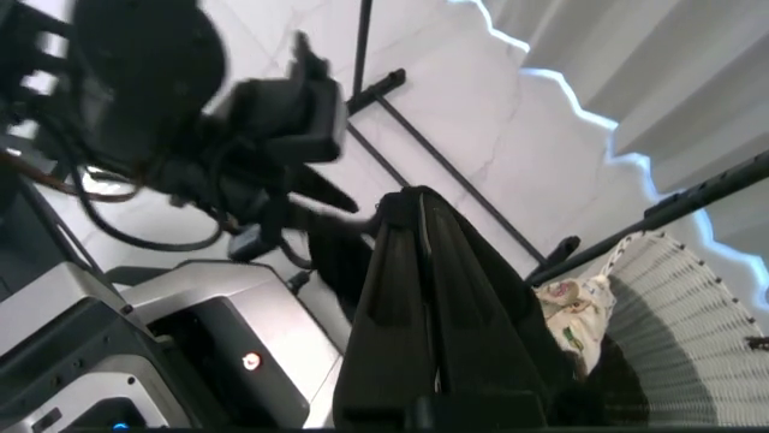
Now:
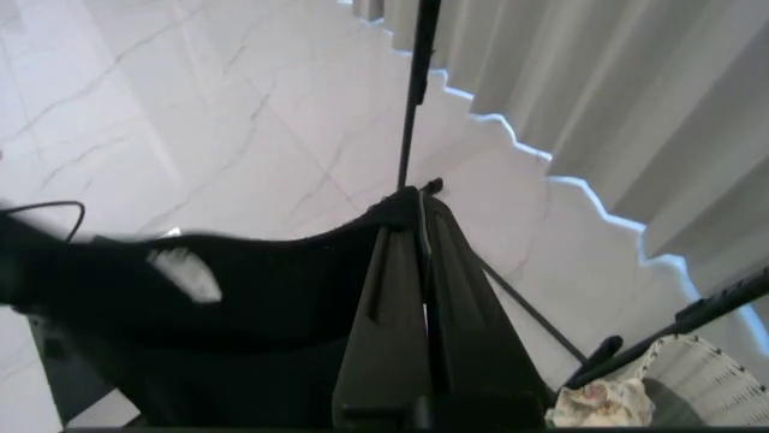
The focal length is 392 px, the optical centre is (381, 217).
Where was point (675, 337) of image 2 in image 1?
[643, 234]
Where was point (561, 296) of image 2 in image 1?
[525, 197]
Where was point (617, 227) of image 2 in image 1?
[588, 125]
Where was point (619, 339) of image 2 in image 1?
[576, 239]
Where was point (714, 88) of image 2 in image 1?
out of view
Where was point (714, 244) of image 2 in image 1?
[680, 144]
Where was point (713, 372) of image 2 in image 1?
[672, 267]
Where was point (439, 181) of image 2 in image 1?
[401, 72]
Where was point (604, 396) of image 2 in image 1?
[575, 294]
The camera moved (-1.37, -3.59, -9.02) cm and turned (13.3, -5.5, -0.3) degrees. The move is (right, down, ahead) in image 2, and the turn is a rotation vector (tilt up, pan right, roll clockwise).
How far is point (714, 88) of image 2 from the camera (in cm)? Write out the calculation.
In image 1: out of view, so can't triangulate
Estimated depth ≈ 92.4 cm
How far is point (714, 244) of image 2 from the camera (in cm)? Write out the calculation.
In image 1: (680, 144)
Lens distortion: small
Without the rotation = (680, 144) rotated by (-13.3, 5.5, 0.3) degrees = (739, 235)
Shift in x = 739 - 714 = 25 px
Pixels from centre = 739 - 381 = 358 px
Depth = (focal length · move right - pixels from centre · move ahead) / shift = (392 · (-1.37) - 358 · (-9.02)) / 25 = (-537.04 - (-3229.16)) / 25 = 2692.12 / 25 = 107.7 cm
